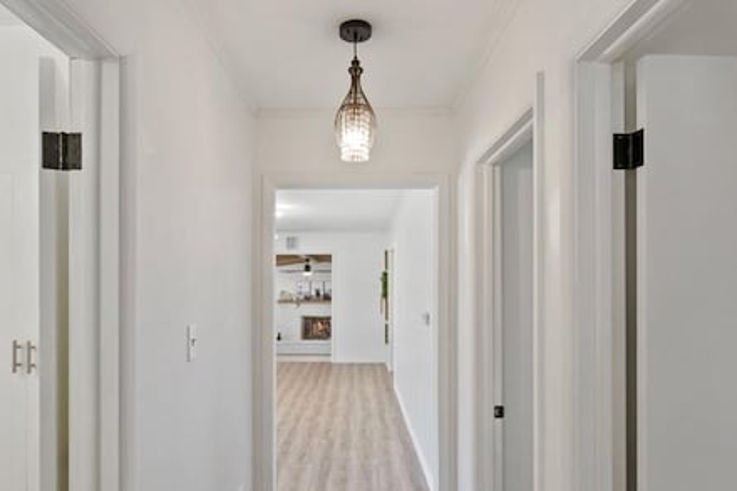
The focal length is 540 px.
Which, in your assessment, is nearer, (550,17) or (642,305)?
(642,305)

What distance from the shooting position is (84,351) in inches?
49.0

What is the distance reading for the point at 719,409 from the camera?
117 centimetres

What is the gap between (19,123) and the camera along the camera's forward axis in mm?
1874

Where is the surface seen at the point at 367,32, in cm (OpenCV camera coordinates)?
(-1, -77, 202)

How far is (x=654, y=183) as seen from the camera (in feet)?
4.01

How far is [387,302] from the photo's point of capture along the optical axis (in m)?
9.29

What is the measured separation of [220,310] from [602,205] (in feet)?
4.94

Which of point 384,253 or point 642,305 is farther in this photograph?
point 384,253

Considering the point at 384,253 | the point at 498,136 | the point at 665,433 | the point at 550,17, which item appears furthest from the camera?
the point at 384,253

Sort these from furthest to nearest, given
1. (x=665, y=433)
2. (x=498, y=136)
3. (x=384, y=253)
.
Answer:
(x=384, y=253), (x=498, y=136), (x=665, y=433)

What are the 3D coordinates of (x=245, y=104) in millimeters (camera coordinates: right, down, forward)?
(-624, -703, 2749)

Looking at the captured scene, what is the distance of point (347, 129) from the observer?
6.55 feet

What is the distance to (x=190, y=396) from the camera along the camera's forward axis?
177 centimetres

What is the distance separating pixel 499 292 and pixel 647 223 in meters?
1.32

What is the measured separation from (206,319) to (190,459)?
0.51 metres

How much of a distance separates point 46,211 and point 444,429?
2.28m

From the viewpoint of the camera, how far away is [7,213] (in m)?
1.85

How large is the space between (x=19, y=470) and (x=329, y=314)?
10227mm

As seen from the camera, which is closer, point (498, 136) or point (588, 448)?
point (588, 448)

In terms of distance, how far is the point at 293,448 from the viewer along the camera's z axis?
4760mm

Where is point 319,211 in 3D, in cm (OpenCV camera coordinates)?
(-66, -43, 715)

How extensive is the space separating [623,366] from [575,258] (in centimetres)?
28
